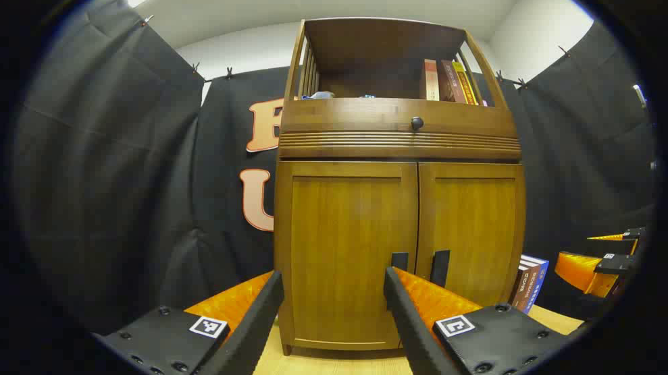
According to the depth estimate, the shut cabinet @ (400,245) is 40.0cm from the camera.
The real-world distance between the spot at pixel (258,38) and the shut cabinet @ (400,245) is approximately 268.0cm.
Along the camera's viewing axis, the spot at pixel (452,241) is 40.5cm out.
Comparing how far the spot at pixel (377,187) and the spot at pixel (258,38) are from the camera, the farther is the spot at pixel (258,38).
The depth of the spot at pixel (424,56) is 67.4cm.
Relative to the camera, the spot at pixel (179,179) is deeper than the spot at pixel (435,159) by 40.2cm.
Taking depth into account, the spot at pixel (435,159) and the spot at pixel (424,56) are 62.0cm apart.
